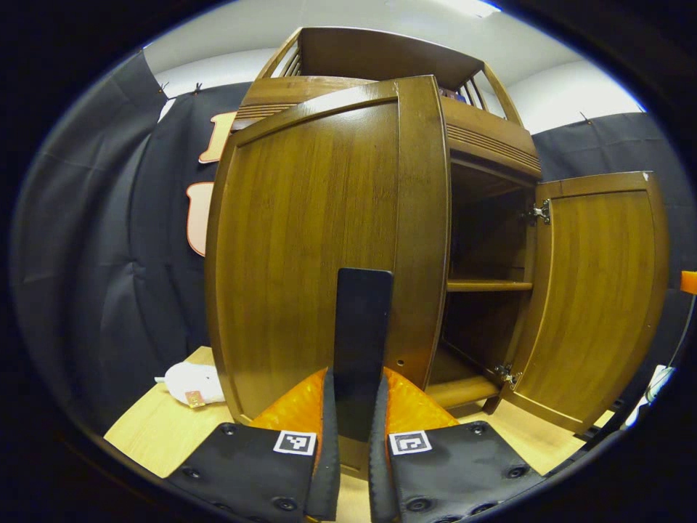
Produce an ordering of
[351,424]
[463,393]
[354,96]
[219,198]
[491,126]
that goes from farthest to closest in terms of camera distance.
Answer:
[463,393] > [491,126] > [219,198] > [354,96] > [351,424]

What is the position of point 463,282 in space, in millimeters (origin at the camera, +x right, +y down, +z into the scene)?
(183, 38, 335)

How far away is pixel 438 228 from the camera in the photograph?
5.24 inches

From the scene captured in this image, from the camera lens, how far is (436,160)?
0.13 metres

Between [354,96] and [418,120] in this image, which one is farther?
[354,96]

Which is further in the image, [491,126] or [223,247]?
[491,126]

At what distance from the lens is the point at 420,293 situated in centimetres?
13.9

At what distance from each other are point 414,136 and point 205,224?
81.9 cm

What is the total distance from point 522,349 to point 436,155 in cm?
44.7

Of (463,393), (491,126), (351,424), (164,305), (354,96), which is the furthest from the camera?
(164,305)

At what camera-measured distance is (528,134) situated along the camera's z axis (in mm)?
304

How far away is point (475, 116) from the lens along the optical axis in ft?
0.95

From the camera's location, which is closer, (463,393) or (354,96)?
(354,96)

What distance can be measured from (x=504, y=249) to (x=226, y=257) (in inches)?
20.83

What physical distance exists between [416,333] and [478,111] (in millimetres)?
444

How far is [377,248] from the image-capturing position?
161mm

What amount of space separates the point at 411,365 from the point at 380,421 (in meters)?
0.07

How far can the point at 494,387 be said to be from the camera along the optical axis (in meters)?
0.38

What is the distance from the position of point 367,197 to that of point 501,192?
43.8 centimetres

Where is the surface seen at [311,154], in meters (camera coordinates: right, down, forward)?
(-0.034, -0.111, 0.190)

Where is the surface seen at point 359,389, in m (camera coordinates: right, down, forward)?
(0.006, 0.085, 0.116)

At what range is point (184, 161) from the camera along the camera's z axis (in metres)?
0.71

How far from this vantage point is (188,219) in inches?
28.19
